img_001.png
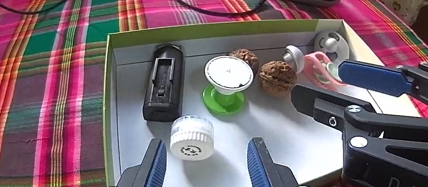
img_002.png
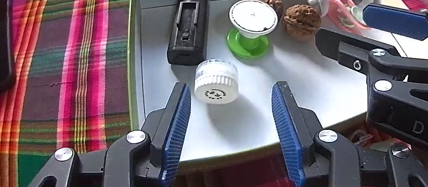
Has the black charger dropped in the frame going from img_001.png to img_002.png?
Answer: No
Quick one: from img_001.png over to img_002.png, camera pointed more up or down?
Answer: Down
